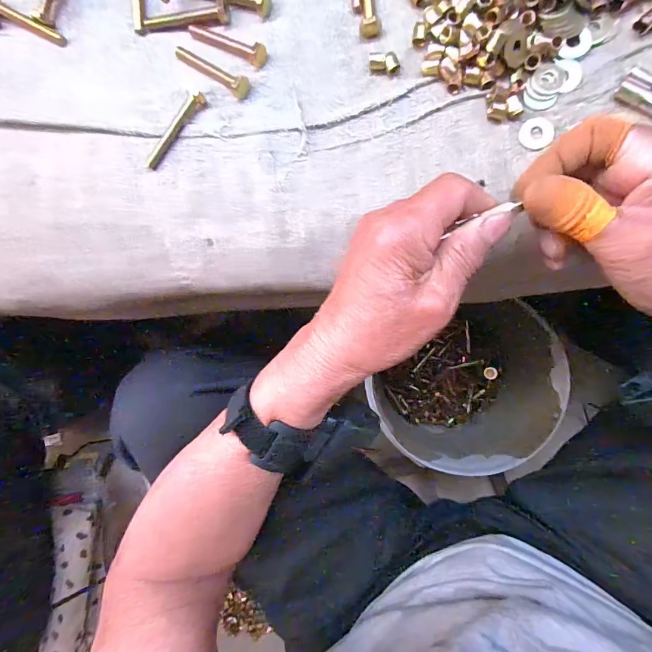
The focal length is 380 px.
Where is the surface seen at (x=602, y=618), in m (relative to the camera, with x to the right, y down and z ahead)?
(0.212, 0.224, 0.288)

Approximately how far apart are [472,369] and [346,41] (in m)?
0.57

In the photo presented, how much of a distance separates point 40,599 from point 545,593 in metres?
0.63

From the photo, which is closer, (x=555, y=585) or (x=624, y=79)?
(x=624, y=79)

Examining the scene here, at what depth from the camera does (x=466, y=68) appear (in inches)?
9.71

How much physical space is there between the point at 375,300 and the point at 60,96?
295 mm

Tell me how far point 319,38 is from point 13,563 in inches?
27.01

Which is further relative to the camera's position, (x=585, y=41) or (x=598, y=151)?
(x=585, y=41)

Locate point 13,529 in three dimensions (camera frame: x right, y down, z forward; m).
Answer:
(-0.411, 0.267, 0.493)

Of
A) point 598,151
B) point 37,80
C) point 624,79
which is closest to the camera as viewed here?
point 598,151

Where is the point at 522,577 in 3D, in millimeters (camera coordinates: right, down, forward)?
(159, 204, 304)

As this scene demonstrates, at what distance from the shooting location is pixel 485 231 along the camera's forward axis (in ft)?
0.63

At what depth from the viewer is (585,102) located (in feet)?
0.81

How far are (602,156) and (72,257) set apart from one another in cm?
34.6

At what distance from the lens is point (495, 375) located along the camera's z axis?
670mm

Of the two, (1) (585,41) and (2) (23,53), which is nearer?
(1) (585,41)

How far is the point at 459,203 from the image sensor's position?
0.620 ft

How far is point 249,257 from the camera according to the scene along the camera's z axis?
276 millimetres

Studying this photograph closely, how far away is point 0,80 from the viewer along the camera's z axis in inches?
11.66

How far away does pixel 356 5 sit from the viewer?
25.8 cm

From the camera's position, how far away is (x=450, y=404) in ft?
2.30

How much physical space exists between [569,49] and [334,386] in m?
0.26

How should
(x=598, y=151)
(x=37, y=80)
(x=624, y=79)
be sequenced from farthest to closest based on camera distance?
(x=37, y=80)
(x=624, y=79)
(x=598, y=151)
